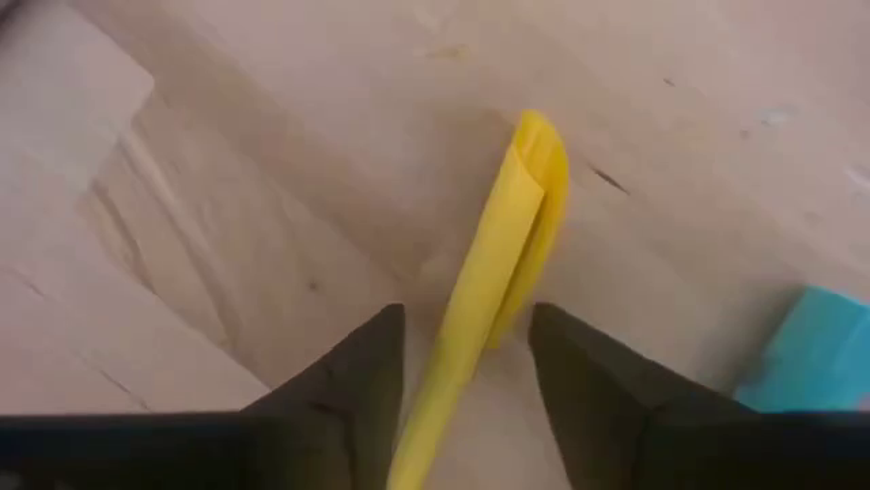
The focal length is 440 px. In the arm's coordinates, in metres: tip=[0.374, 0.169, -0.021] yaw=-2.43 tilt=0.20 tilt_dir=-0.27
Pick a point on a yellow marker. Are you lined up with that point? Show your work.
Yellow marker: pixel (503, 259)
Going straight down, the gripper lands at: (473, 322)
Error right in the picture ≈ 0.006 m
Error up in the picture ≈ 0.020 m
Picture right, in the arm's axes = (cos(yaw), sin(yaw)) = (cos(-2.43), sin(-2.43)) = (-0.757, -0.653)
Picture up, in the arm's axes = (-sin(yaw), cos(yaw)) = (0.653, -0.757)
Move = error right · picture right + error up · picture up = 0.006 · (-0.757, -0.653) + 0.020 · (0.653, -0.757) = (0.009, -0.019) m
Goal = tip + move = (0.374, 0.169) + (0.009, -0.019) = (0.383, 0.150) m
Length of the move = √(0.009² + (-0.019)²) = 0.021 m
Lined up (within 0.02 m)? 0.021 ≥ 0.02, so no
